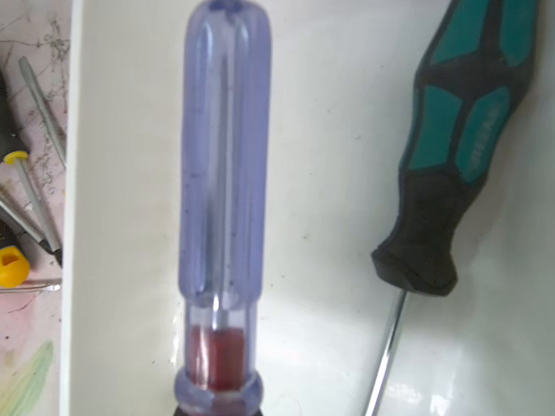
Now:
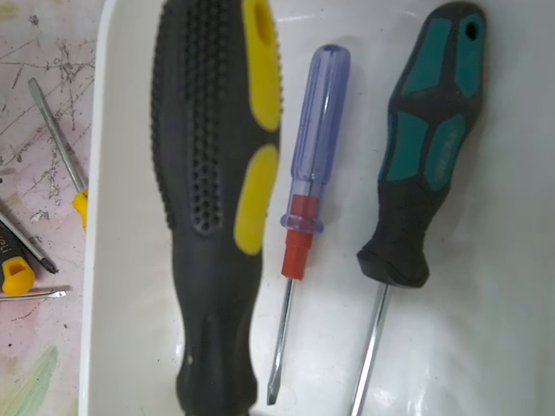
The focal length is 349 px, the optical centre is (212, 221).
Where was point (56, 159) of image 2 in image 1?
[48, 145]
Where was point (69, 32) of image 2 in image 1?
[60, 5]
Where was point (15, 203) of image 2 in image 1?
[11, 189]
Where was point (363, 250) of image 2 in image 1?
[379, 250]
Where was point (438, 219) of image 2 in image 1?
[471, 214]
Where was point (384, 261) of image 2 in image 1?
[403, 263]
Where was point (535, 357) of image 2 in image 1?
out of view
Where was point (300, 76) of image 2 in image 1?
[310, 46]
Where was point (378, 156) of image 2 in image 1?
[400, 139]
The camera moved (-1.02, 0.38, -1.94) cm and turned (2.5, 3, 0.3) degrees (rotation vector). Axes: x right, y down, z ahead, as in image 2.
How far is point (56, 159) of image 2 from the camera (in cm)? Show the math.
Match in image 1: (48, 145)
Lens distortion: small
Corrected for the turn = (48, 145) rotated by (-2.5, -3, -0.3) degrees = (26, 160)
Disparity in x = 26 - 56 = -30 px
Pixels from centre = 26 - 212 = -186 px
Depth = (focal length × move right - pixels from centre × move ahead) / disparity = (349 × (-1.02) - (-186) × (-1.94)) / (-30) = (-355.98 - 360.84) / (-30) = -716.82 / (-30) = 23.9 cm
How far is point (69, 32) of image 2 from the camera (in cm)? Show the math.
Match in image 1: (60, 5)
Lens distortion: small, but non-square pixels can throw off triangulation
Depth by eye ≈ 23.7 cm
